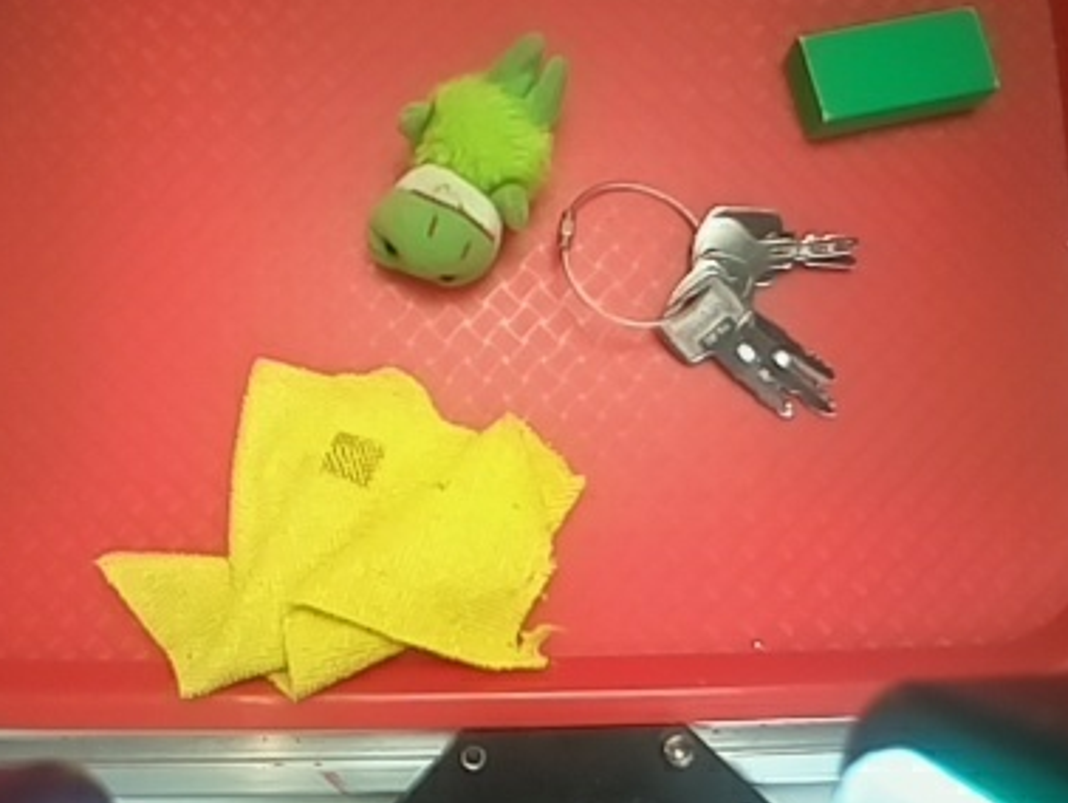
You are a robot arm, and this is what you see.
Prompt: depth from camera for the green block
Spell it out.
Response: eleven inches

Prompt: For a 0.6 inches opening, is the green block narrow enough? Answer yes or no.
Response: no

